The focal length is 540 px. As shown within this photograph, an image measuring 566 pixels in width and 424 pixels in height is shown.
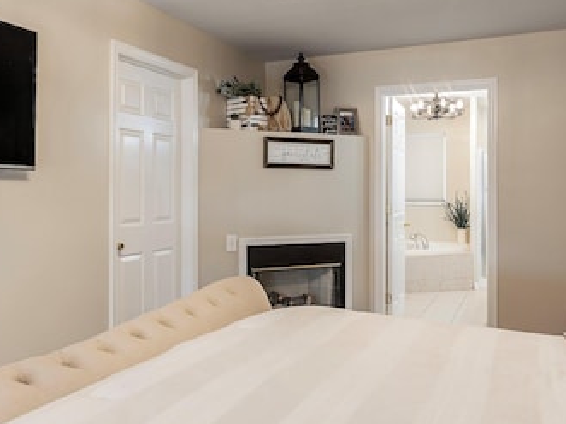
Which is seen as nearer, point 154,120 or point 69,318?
point 69,318

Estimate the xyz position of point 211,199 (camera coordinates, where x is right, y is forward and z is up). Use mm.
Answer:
(-514, 3799, 94)

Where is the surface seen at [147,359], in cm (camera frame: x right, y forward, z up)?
(-36, 143, -39)

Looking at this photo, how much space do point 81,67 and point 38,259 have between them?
3.33ft

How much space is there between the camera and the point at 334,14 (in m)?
3.47

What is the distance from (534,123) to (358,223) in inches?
56.7

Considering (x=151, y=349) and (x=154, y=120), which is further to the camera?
(x=154, y=120)

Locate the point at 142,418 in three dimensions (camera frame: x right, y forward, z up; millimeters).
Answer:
(-274, 1051, -398)

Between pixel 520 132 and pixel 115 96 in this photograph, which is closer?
pixel 115 96

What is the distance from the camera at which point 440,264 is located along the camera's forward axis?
6.64m

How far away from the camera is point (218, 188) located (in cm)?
382

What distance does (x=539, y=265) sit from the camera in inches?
158

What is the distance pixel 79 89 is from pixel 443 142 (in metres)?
5.75

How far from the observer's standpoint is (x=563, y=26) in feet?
12.4

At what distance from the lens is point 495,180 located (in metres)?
4.07

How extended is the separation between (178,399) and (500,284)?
3432mm

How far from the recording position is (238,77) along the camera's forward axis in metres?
4.36

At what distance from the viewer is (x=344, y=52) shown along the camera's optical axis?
14.5ft

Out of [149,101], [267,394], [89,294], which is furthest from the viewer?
[149,101]

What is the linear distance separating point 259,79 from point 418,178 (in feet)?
11.8

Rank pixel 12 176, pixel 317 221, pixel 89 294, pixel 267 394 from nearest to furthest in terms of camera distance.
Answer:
pixel 267 394 → pixel 12 176 → pixel 89 294 → pixel 317 221

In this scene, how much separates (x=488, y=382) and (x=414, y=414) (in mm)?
319

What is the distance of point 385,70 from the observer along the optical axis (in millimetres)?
4353
